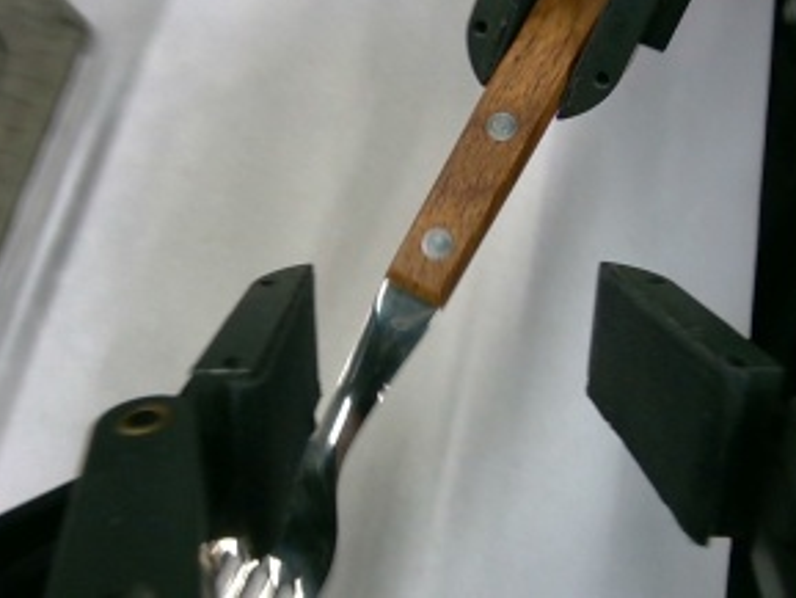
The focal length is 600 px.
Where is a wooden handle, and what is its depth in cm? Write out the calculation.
Location: (530, 78)
Edges: (482, 93), (543, 127)
Size in the image = sqrt((543 - 482)^2 + (127 - 93)^2) = 70 px
Physical size ≈ 1.4 cm
Depth = focal length * physical size / size in the image = 600 * 1.4 / 70 = 12.0 cm
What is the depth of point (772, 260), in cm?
20.3
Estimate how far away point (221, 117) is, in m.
0.212
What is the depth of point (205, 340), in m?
0.189
